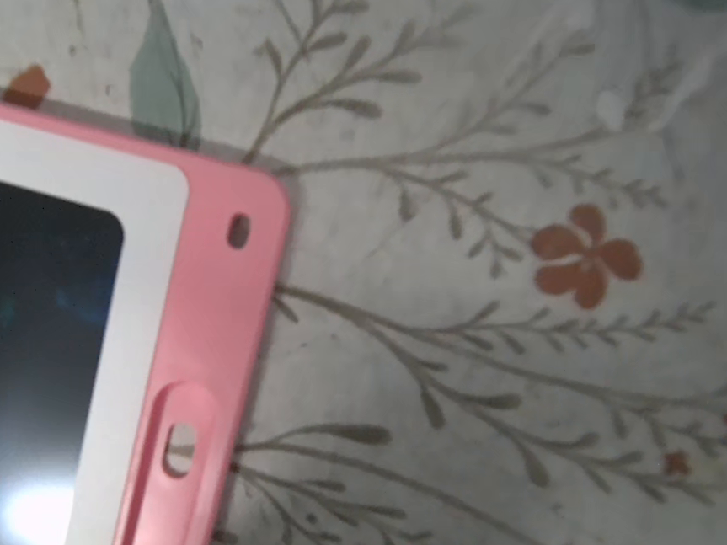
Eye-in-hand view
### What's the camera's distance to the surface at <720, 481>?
The distance between the lens and the surface at <720, 481> is 3.7 in.

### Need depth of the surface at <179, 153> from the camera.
The camera is separated from the surface at <179, 153> by 3.3 in.

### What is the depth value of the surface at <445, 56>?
Along the camera's viewing axis, the surface at <445, 56> is 3.6 in out.

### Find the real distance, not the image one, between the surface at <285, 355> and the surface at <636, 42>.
The surface at <285, 355> and the surface at <636, 42> are 2.5 in apart.

